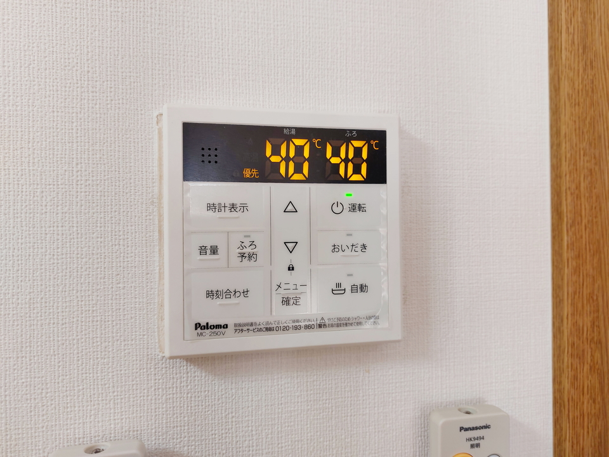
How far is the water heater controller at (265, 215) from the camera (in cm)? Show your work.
Edges: (280, 111), (280, 348)
Real size ≈ 12.4 cm
Size in the image = 348 - 111 = 237 px
Focal length ≈ 420 px
Depth = focal length · real size / size in the image = 420 · 12.4 / 237 = 22.0 cm
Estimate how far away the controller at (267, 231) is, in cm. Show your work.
Edges: (281, 111), (281, 348)
Real size ≈ 12.3 cm
Size in the image = 348 - 111 = 237 px
Depth = focal length · real size / size in the image = 420 · 12.3 / 237 = 21.8 cm
